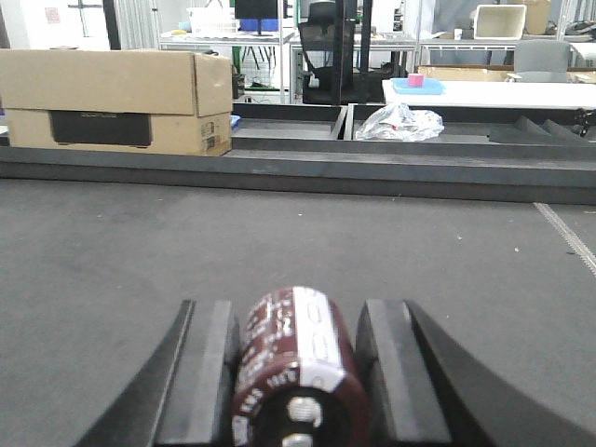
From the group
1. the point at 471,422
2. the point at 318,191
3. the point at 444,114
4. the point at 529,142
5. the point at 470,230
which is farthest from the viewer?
the point at 444,114

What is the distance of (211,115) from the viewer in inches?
41.92

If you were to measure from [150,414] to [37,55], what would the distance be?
1068 millimetres

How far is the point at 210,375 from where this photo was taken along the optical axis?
85 mm

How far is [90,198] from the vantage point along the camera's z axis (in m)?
0.990

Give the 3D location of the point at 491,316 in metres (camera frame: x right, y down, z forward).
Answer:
(0.258, 0.144, 0.619)

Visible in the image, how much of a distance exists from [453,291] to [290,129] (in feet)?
3.467

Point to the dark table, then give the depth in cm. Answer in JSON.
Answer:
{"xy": [141, 252], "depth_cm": 78.0}

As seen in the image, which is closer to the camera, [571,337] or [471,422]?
[471,422]

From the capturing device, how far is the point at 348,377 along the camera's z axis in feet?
0.292

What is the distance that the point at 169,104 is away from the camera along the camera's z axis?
3.082 ft

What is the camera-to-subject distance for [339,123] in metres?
1.545

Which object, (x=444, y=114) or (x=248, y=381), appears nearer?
(x=248, y=381)

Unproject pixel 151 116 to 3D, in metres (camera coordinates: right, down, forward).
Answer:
(-0.303, -0.190, 0.959)

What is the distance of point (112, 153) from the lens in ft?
3.214

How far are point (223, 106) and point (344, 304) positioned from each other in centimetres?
66.5

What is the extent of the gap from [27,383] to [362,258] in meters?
0.485

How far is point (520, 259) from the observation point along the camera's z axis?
742 mm

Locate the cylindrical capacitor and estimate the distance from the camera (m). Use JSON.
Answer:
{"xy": [293, 364], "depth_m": 0.088}
